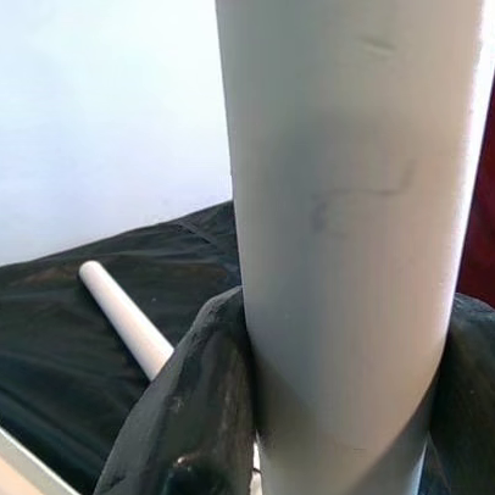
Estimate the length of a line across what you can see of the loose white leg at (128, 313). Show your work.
Real size: about 3.3 cm
Edge pixels: (112, 325), (139, 307)
Size in pixels = sqrt((139 - 112)^2 + (325 - 307)^2) = 32 px
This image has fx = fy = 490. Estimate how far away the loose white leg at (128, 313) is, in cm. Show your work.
Distance from the camera = focal length * real size / size in pixels = 490 * 3.3 / 32 = 50.5 cm
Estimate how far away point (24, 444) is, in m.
0.397
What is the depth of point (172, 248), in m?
0.737
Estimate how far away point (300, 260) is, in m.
0.066
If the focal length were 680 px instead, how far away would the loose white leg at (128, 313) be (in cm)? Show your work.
Distance from the camera = focal length * real size / size in pixels = 680 * 3.3 / 32 = 70.1 cm
